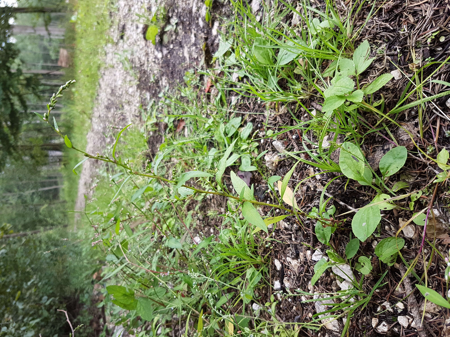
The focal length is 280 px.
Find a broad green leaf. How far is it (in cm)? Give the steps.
Location: (223, 162)
Endpoints: (216, 180), (235, 139)
Apparent size = sqrt((235 - 216)^2 + (180 - 139)^2) = 45 px
True size ≈ 4.5 cm
Depth = focal length * true size / apparent size = 280 * 4.5 / 45 = 28.0 cm
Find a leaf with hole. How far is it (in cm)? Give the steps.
Location: (351, 161)
Endpoints: (346, 141), (356, 179)
Apparent size = sqrt((356 - 346)^2 + (179 - 141)^2) = 39 px
True size ≈ 3.8 cm
Depth = focal length * true size / apparent size = 280 * 3.8 / 39 = 27.3 cm
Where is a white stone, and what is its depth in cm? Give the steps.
Location: (324, 308)
Endpoints: (315, 294), (336, 332)
Apparent size = sqrt((336 - 315)^2 + (332 - 294)^2) = 43 px
True size ≈ 4.7 cm
Depth = focal length * true size / apparent size = 280 * 4.7 / 43 = 30.6 cm
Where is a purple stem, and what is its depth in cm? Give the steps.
Location: (425, 229)
Endpoints: (419, 253), (429, 207)
Apparent size = sqrt((429 - 419)^2 + (253 - 207)^2) = 47 px
True size ≈ 4.0 cm
Depth = focal length * true size / apparent size = 280 * 4.0 / 47 = 23.8 cm
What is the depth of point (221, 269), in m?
0.397
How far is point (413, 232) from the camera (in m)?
0.262
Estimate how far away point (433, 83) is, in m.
0.257
